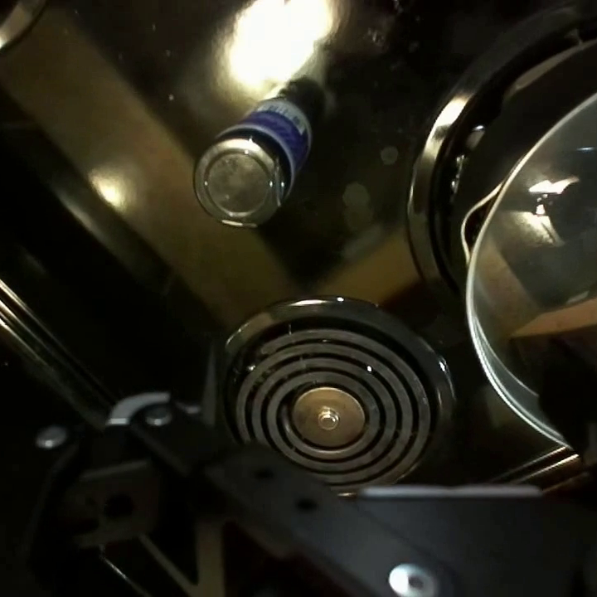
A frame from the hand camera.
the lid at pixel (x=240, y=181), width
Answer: Around 4.1 cm
